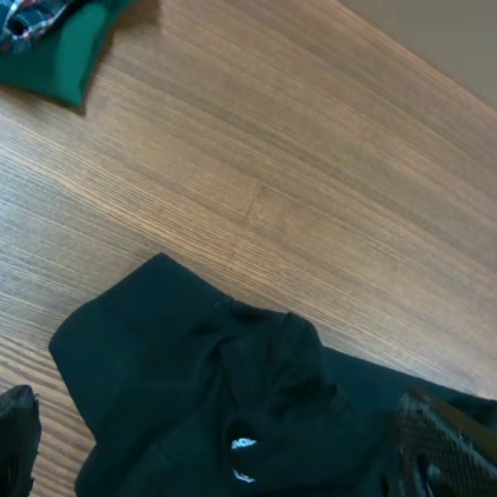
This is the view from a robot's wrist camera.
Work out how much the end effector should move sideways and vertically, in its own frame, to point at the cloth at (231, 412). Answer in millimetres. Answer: right by 7, down by 183
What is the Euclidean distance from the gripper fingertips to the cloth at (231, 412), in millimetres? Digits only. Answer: 253
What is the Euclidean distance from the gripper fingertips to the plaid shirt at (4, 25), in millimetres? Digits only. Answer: 328
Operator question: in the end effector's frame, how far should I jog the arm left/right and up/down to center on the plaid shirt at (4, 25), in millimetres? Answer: left by 153, up by 76
